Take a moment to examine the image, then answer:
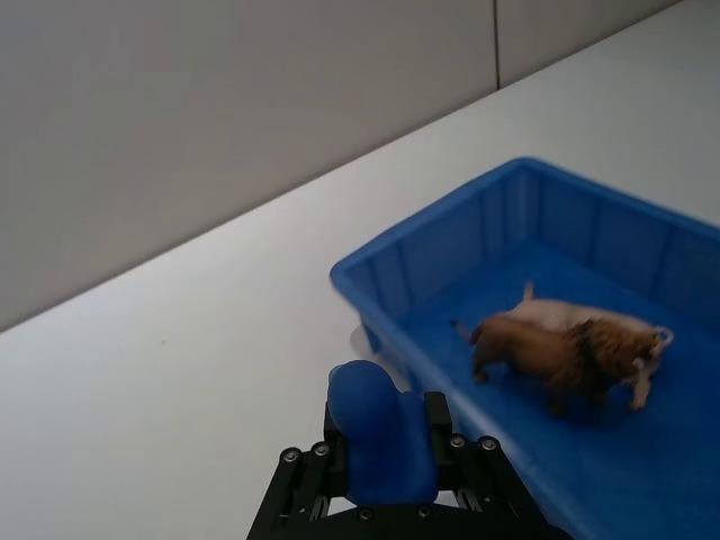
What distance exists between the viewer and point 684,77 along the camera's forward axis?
0.523 metres

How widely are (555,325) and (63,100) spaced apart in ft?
1.393

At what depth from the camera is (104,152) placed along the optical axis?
409 millimetres

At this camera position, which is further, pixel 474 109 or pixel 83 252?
pixel 474 109

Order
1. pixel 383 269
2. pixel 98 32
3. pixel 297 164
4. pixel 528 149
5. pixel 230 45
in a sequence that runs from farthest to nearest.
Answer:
pixel 297 164
pixel 528 149
pixel 230 45
pixel 98 32
pixel 383 269

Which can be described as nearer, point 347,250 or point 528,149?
point 347,250

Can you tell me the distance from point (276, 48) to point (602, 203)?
339mm

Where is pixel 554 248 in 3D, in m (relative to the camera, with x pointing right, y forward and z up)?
(0.148, 0.340, 0.012)

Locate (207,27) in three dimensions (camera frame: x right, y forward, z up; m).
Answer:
(-0.142, 0.404, 0.217)

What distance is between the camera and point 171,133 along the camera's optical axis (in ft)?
1.413

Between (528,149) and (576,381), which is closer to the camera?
(576,381)

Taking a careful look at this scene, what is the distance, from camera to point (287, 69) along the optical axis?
0.458 metres

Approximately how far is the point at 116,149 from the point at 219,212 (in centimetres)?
11.9

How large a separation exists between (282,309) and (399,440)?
0.770ft

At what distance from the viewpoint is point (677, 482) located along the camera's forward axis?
8.19 inches

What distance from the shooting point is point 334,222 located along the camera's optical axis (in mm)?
454

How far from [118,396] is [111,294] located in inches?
5.68

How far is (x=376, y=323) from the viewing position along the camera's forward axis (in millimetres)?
242

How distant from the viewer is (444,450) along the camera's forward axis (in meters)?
0.151

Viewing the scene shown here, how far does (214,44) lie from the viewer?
0.413m

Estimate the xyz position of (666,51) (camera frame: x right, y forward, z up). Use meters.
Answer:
(0.412, 0.593, 0.286)

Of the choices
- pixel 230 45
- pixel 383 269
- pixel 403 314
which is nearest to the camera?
pixel 383 269

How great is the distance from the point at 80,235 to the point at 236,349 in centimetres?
21.8
